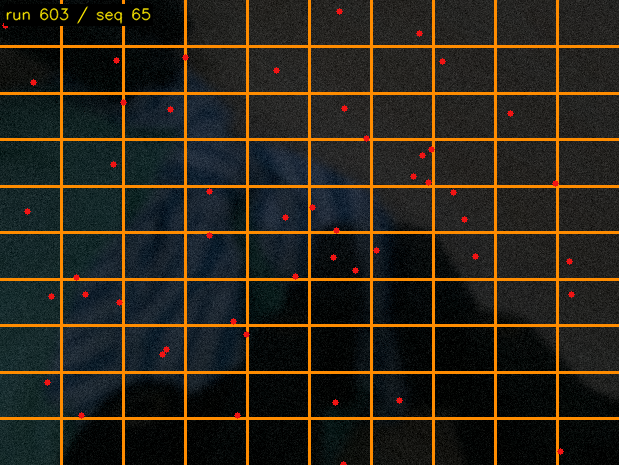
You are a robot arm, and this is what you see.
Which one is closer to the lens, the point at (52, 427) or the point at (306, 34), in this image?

point at (52, 427)

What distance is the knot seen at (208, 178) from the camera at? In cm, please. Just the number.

9.2

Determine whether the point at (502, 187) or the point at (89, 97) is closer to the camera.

point at (502, 187)

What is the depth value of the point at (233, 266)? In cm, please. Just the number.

9.0

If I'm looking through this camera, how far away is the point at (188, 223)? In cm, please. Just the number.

9.3

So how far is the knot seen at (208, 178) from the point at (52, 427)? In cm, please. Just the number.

7.0

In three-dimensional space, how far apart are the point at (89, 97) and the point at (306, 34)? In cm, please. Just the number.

7.4

